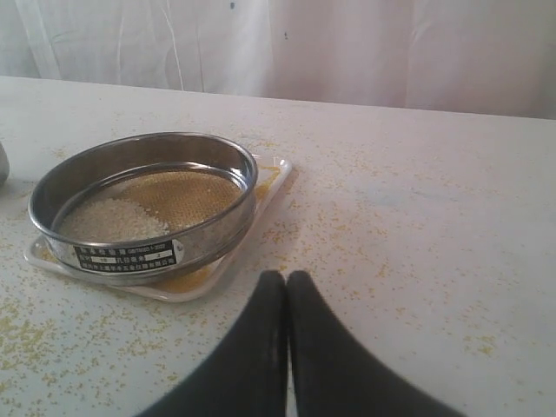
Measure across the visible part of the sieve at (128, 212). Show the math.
Physical size: about 17.9 cm
Endpoints: (40, 230), (253, 187)
Apparent size = sqrt((253 - 40)^2 + (230 - 187)^2) = 217 px
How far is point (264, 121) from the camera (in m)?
0.66
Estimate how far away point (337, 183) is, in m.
0.50
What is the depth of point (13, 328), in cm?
33.4
